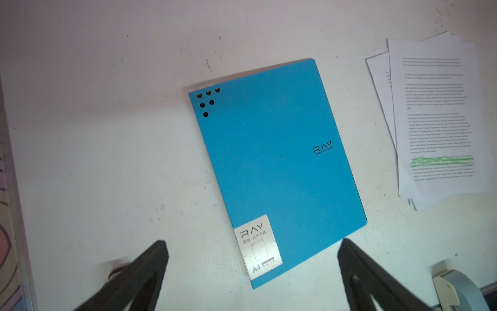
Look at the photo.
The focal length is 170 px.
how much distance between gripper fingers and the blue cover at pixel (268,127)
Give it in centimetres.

approximately 22.9 centimetres

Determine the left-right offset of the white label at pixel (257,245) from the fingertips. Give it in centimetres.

1.6 centimetres right

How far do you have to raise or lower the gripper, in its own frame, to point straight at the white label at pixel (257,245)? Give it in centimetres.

16.5 centimetres down

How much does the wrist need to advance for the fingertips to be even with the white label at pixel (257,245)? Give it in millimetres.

approximately 129 millimetres

